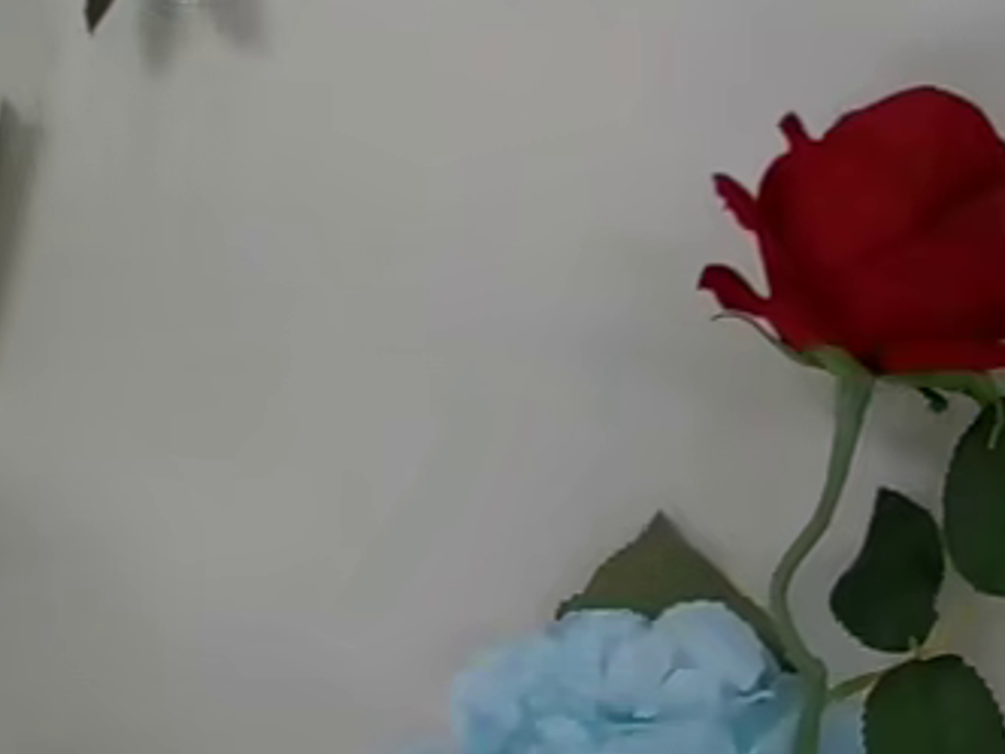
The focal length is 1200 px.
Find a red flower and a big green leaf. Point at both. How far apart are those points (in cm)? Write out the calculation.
Red flower: pixel (903, 231), depth ~ 27.2 cm
Big green leaf: pixel (939, 752), depth ~ 28.0 cm
Gap in the image plane ~ 12.3 cm
Depth gap = 28.0 - 27.2 = 0.8 cm
Distance = sqrt(gap in the image plane**2 + depth gap**2) = sqrt(12.3**2 + 0.8**2) = 12.3 cm
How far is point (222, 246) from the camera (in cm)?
50.2
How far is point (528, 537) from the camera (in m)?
0.417
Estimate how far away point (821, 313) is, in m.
0.285
